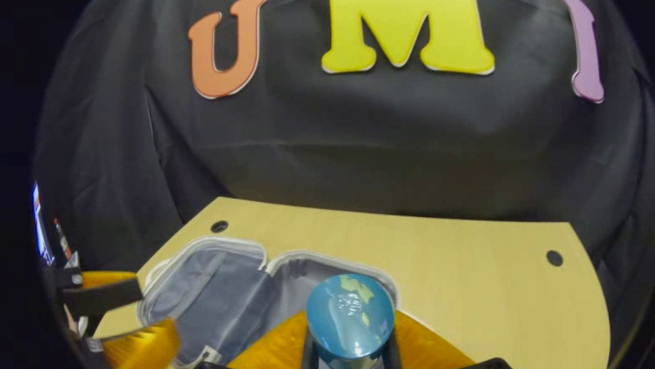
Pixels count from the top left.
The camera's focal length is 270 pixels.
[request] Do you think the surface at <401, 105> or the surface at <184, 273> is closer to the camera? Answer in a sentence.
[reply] It's the surface at <184, 273>.
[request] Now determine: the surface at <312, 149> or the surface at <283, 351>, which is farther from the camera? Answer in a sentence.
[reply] The surface at <312, 149> is more distant.
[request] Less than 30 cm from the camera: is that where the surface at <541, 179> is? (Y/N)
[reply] N
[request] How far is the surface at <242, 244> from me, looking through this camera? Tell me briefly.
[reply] Close to 51.9 cm.
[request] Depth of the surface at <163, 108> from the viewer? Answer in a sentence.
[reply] That's 64.2 cm.
